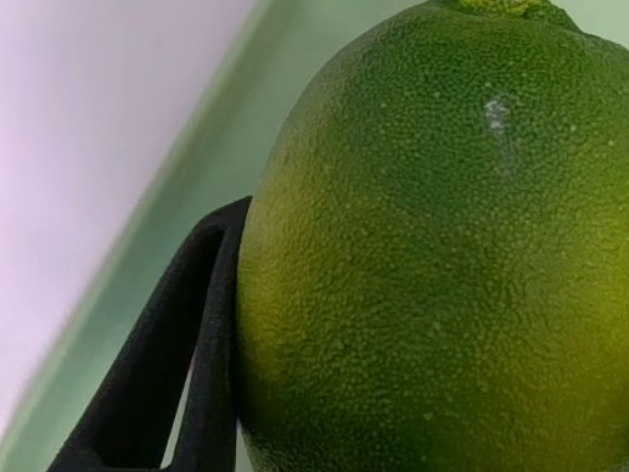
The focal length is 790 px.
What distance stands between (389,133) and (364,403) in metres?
0.03

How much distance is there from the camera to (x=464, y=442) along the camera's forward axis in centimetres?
8.6

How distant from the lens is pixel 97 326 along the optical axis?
0.17 metres

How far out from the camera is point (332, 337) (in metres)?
0.09

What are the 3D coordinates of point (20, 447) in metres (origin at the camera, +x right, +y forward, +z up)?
(-0.064, 0.177, -0.046)

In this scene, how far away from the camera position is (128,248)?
0.17 metres

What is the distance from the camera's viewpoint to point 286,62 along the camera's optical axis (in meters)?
0.17

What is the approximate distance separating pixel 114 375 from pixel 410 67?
5.0 cm

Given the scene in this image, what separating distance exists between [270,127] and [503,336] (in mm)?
97

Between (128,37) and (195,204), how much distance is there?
0.135ft

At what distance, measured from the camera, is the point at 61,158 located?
180 mm

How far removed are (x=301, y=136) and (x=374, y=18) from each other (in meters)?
0.08

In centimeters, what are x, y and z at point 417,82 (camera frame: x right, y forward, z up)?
(1.2, 9.3, 1.8)

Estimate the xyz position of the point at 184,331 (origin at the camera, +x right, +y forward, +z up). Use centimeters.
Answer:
(-1.7, 10.7, -1.3)

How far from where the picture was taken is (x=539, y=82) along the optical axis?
0.09m

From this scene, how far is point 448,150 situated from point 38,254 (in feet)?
0.39

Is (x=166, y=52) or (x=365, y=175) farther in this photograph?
(x=166, y=52)

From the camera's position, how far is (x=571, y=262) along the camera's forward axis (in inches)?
3.29

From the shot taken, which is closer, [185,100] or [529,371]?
[529,371]

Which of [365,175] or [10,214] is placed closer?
[365,175]

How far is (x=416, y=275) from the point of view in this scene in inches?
3.39
